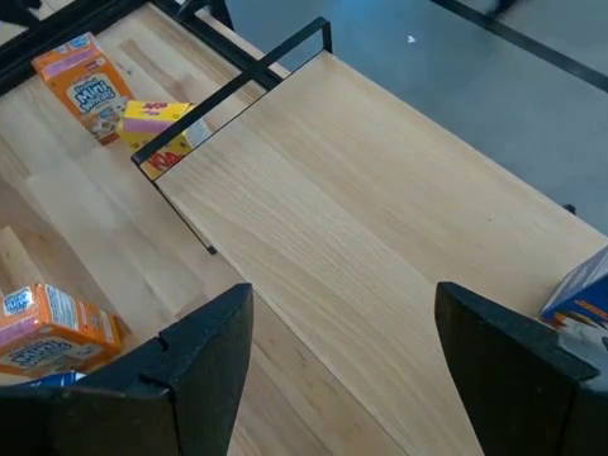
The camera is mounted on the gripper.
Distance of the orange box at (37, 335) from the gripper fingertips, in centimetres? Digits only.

32.4

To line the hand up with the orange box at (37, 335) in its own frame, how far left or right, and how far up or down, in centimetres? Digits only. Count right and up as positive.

(-23.0, -13.9)

